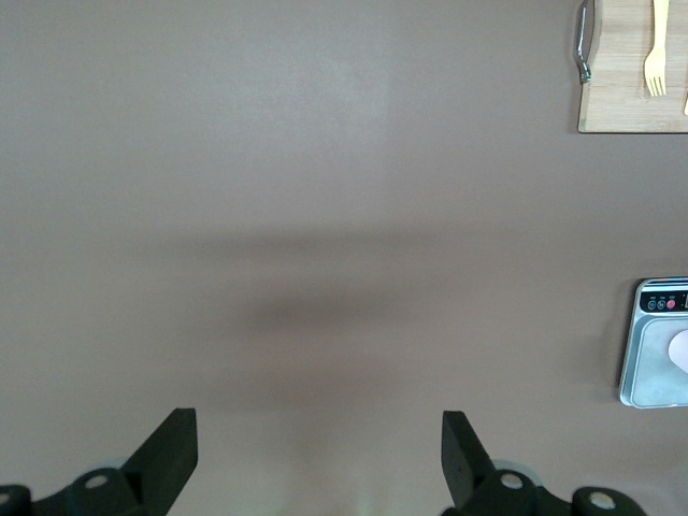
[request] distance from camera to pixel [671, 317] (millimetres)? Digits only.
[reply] 588
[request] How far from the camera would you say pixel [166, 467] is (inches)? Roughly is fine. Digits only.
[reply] 5
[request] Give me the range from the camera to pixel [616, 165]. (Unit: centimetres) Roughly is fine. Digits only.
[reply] 55
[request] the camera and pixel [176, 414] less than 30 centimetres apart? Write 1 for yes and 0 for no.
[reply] 1
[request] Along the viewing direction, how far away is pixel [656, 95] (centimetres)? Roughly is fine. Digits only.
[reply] 52
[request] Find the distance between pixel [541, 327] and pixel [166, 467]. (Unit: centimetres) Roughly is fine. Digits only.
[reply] 58
